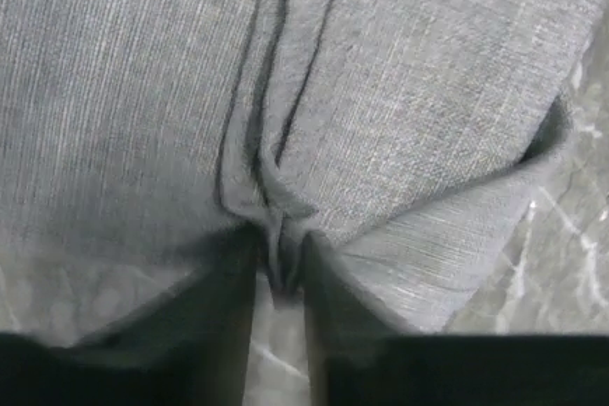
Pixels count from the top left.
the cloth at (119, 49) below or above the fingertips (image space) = above
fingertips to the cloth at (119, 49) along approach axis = 1.1cm
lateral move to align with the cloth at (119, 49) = 3.1cm to the left
